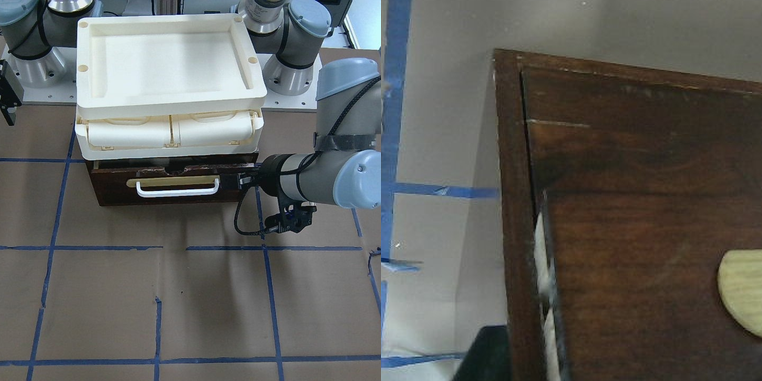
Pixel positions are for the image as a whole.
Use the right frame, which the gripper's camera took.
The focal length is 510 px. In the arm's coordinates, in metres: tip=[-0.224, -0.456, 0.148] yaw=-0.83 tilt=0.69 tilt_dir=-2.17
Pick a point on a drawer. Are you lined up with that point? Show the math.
Drawer: at (708, 207)
Where the gripper would land if lowered vertically: (661, 338)
Gap right in the picture: about 0.033 m
Gap up in the picture: about -0.007 m (as if seen from straight overhead; perspective puts the point's pixel above the landing spot)
Picture right, in the arm's axes = (cos(yaw), sin(yaw)) = (cos(-0.83), sin(-0.83)) = (0.675, -0.738)
Picture up, in the arm's axes = (-sin(yaw), cos(yaw)) = (0.738, 0.675)
Move = gap right * picture right + gap up * picture up = 0.033 * (0.675, -0.738) + (-0.007) * (0.738, 0.675) = (0.017, -0.029) m
Target = tip + move = (-0.224, -0.456) + (0.017, -0.029) = (-0.207, -0.485) m
Length of the move = sqrt(0.017^2 + (-0.029)^2) = 0.034 m
Lined up (within 0.02 m)? 0.034 >= 0.02, so no
